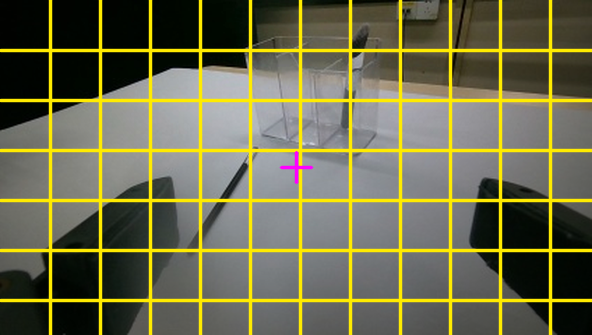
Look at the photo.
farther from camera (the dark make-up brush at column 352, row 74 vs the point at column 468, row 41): the point at column 468, row 41
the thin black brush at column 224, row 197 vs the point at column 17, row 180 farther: the point at column 17, row 180
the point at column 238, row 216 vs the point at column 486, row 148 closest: the point at column 238, row 216
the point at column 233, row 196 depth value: 27.2 cm
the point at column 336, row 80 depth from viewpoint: 26.8 cm
